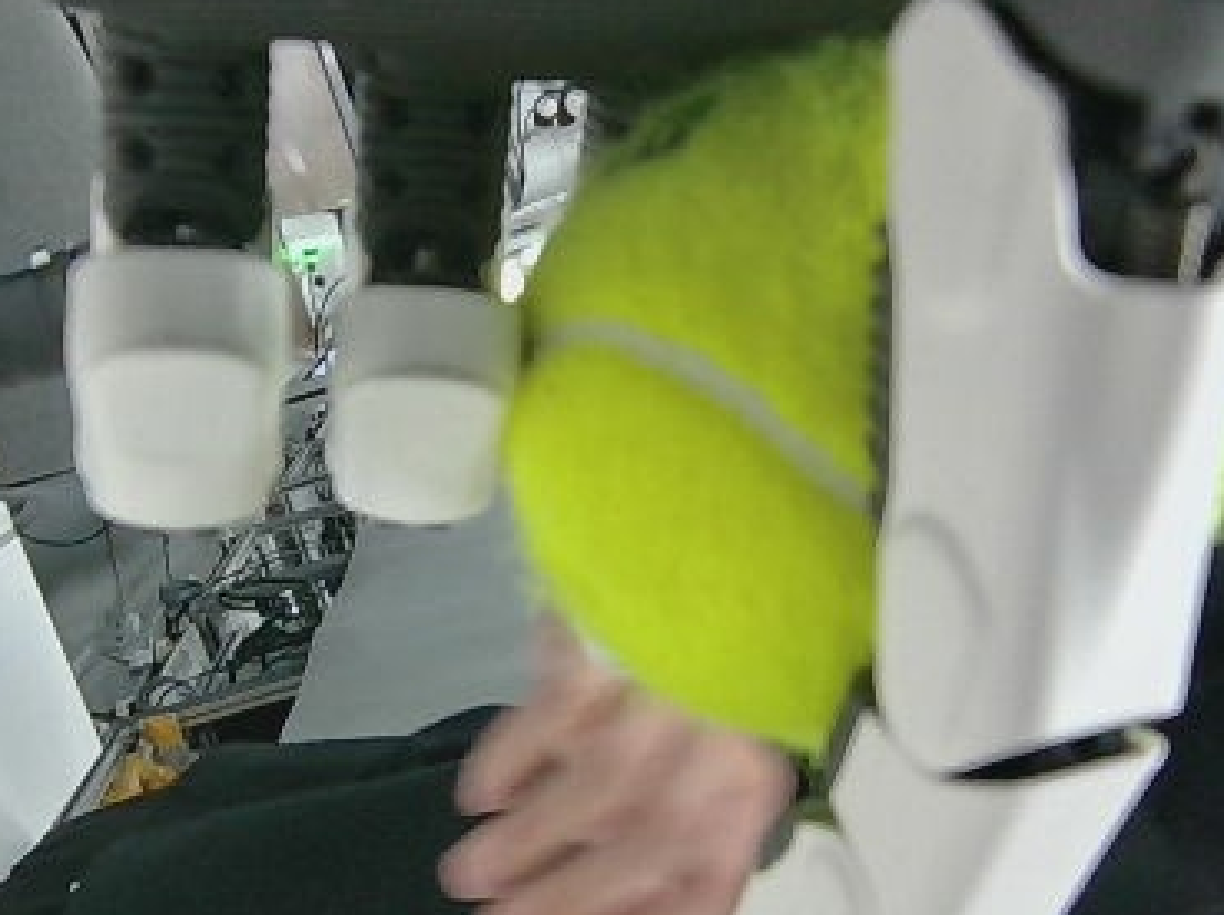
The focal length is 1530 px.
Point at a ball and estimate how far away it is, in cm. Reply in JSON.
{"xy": [701, 402], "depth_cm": 10.9}
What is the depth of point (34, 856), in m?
1.03
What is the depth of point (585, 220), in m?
0.12
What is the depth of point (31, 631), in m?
1.24
